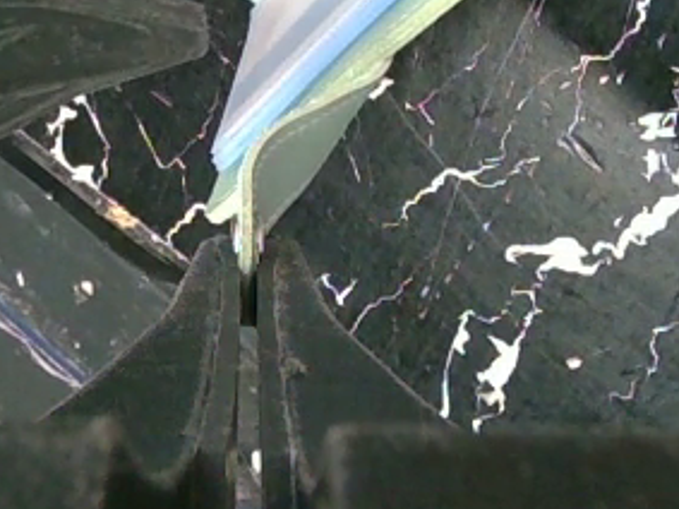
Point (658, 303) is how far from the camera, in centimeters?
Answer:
Roughly 23.5 cm from the viewpoint.
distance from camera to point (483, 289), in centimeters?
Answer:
Depth: 25.7 cm.
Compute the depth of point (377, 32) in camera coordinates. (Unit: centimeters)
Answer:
16.0 cm from the camera.
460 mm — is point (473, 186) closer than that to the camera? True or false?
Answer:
True.
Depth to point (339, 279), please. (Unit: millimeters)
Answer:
Around 280 mm.
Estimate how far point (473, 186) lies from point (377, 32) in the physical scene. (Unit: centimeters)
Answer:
Estimated: 9.3 cm.
